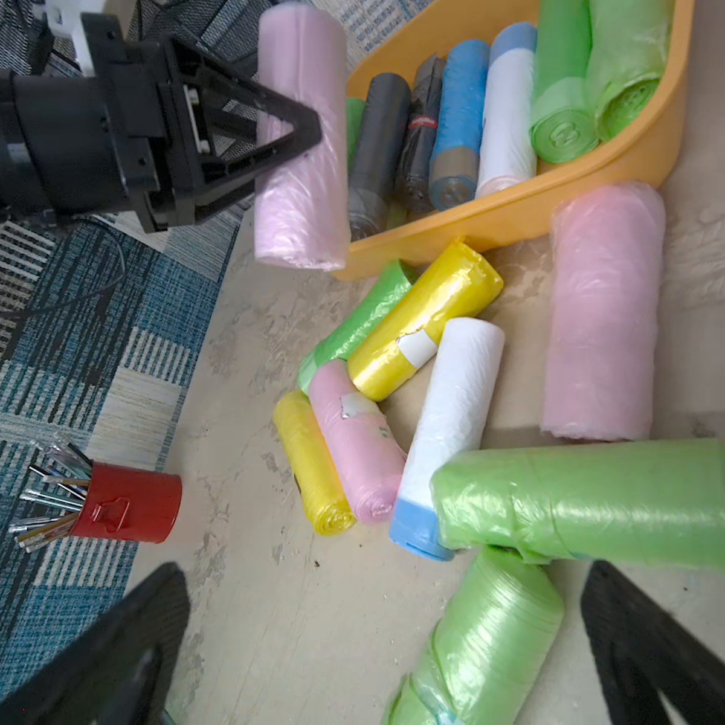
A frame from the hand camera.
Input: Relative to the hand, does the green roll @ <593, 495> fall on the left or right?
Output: The green roll @ <593, 495>? right.
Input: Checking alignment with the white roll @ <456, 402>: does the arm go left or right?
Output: Hmm, right.
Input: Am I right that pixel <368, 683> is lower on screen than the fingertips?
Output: Yes.
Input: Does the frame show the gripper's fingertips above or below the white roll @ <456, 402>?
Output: In the frame, the gripper's fingertips are below the white roll @ <456, 402>.
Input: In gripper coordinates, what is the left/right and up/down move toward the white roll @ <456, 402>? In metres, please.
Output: The gripper should go 0.047 meters right and 0.055 meters down.
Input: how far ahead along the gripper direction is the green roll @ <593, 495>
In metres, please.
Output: Roughly 0.079 meters.
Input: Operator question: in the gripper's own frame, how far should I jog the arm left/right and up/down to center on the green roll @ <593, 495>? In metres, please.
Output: Shift 0.095 meters right and 0.047 meters down.
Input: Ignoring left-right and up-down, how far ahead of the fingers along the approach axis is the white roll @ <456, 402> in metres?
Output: Roughly 0.166 meters ahead of the tips.
